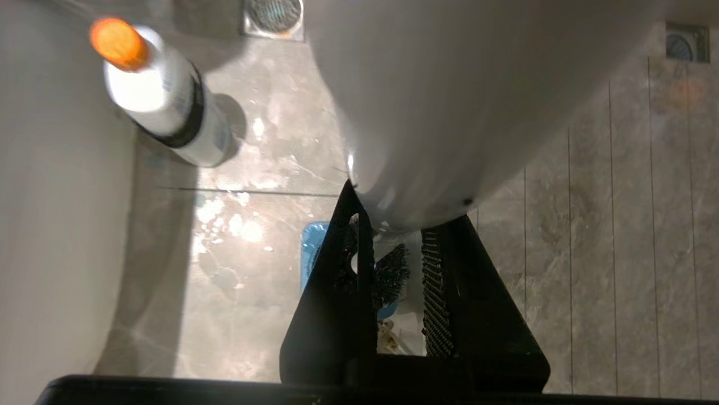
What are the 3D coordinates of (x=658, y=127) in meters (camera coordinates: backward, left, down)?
(-0.633, -0.525, -0.127)

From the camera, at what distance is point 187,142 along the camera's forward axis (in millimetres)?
387

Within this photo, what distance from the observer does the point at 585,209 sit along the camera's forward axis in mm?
596

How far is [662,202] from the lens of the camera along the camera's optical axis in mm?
624

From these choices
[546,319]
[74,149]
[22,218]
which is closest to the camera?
[22,218]

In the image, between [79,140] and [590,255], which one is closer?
[79,140]

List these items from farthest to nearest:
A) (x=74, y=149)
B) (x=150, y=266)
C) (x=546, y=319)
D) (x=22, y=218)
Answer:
1. (x=546, y=319)
2. (x=150, y=266)
3. (x=74, y=149)
4. (x=22, y=218)

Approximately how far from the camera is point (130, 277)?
49.0cm

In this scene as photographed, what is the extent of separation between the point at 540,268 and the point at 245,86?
0.53 m

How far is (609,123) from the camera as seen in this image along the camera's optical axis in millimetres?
616

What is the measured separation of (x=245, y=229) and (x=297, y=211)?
7.9cm

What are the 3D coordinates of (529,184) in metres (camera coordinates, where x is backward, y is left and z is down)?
(-0.581, -0.272, -0.025)

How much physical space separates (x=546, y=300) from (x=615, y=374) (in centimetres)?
17.7

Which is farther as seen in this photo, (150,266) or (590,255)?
(590,255)

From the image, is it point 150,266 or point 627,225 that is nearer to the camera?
point 150,266

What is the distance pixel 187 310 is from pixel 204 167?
200 mm

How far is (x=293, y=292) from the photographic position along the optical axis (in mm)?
542

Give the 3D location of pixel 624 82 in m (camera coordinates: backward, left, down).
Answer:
(-0.628, -0.461, -0.202)

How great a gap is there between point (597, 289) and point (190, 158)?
2.133ft

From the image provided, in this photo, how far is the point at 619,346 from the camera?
591 mm

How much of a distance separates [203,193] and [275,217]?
0.11 metres

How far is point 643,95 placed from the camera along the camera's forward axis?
2.077 feet

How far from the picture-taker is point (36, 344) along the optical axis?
13.86 inches
